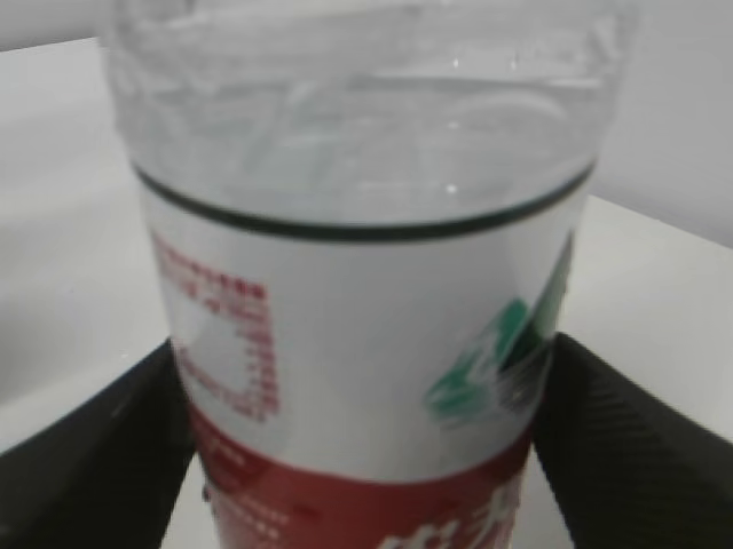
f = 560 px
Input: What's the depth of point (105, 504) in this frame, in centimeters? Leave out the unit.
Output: 8.2
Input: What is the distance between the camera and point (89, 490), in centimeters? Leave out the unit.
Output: 7.7
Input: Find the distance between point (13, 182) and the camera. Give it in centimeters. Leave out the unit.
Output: 35.8
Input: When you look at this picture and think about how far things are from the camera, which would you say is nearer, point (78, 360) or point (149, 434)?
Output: point (149, 434)
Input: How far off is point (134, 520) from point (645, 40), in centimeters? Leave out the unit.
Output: 29.9
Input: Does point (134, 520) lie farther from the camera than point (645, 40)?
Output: no
